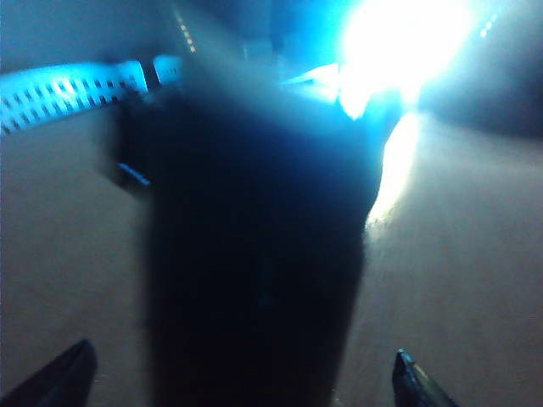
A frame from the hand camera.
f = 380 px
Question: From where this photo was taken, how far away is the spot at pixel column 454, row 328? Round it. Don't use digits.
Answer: Thirty-four centimetres.

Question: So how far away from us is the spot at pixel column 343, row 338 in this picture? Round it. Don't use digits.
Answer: Thirty-two centimetres.

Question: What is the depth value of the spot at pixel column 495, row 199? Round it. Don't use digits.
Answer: Sixty-three centimetres.

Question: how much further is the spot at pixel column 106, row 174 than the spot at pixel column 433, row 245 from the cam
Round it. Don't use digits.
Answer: Eleven centimetres.

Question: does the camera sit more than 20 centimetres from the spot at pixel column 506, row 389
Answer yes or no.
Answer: Yes.

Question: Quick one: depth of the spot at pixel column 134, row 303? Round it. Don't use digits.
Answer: Thirty-three centimetres.

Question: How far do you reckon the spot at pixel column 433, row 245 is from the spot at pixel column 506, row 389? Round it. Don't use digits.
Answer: Twenty-one centimetres.

